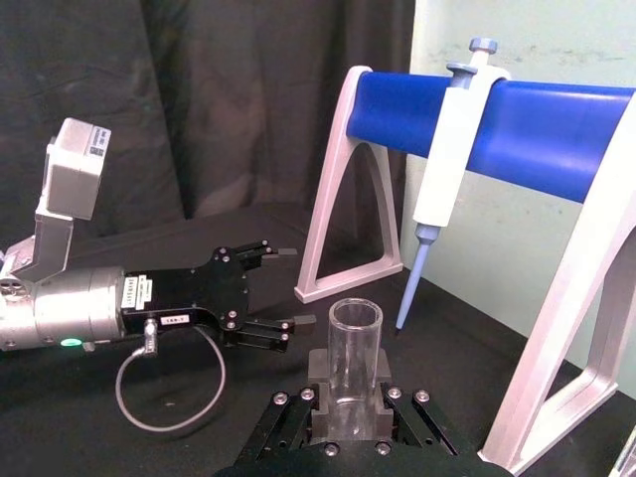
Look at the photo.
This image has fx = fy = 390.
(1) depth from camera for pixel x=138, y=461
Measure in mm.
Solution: Looks like 309 millimeters.
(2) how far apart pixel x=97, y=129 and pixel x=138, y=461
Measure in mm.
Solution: 256 millimeters or so.
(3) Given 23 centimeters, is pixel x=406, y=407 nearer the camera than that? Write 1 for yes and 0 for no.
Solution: 1
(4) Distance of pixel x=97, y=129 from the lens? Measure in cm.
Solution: I'd estimate 21.8 centimeters.
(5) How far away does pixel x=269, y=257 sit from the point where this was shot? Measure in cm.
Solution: Close to 37.1 centimeters.
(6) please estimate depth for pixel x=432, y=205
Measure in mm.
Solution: 301 millimeters.
